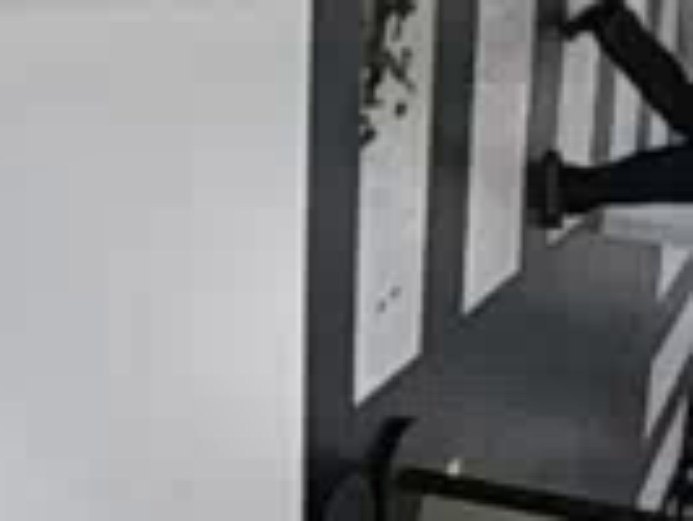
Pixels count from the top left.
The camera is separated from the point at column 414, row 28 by 269.8 cm.
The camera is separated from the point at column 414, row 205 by 286.5 cm.
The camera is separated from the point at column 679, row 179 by 397.6 cm.
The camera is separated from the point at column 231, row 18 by 56.4 cm.
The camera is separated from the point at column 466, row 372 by 345.6 cm.
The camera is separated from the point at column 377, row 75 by 255.6 cm.
